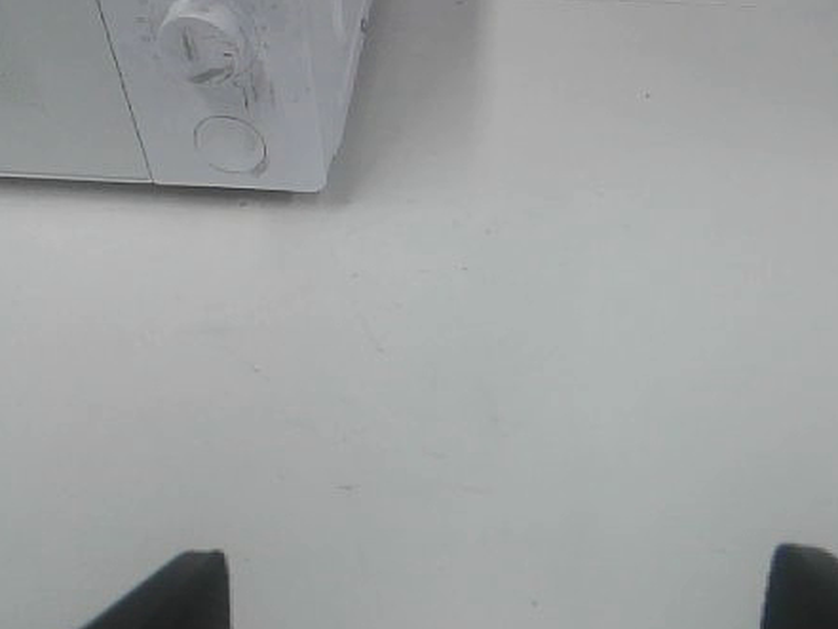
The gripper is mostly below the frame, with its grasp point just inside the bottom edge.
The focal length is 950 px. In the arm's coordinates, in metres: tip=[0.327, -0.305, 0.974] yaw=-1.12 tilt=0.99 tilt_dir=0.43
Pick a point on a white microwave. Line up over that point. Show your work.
White microwave: pixel (107, 65)
Where the gripper would land: below the image
Gap right in the image ≈ -0.173 m
Gap up in the image ≈ 0.346 m
Image right, in the arm's axes = (cos(yaw), sin(yaw)) = (cos(-1.12), sin(-1.12)) = (0.436, -0.900)
Image up, in the arm's axes = (-sin(yaw), cos(yaw)) = (0.900, 0.436)
Move = gap right × image right + gap up × image up = -0.173 × (0.436, -0.900) + 0.346 × (0.900, 0.436) = (0.236, 0.307) m
Goal = tip + move = (0.327, -0.305) + (0.236, 0.307) = (0.563, 0.002) m
Distance to move = √(0.236² + 0.307²) = 0.387 m
Lined up before the move (within 0.02 m)? 0.387 ≥ 0.02, so no
